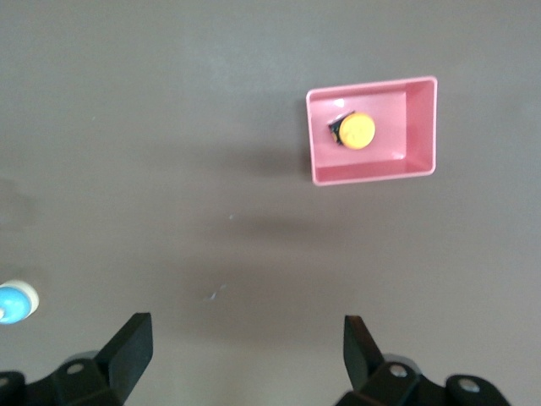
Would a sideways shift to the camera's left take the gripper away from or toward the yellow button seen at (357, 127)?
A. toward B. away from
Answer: B. away from
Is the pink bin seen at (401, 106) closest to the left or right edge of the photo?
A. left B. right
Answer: B. right
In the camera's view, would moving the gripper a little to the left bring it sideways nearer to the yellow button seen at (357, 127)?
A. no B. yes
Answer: A. no
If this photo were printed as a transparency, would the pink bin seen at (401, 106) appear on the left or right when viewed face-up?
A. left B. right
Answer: B. right
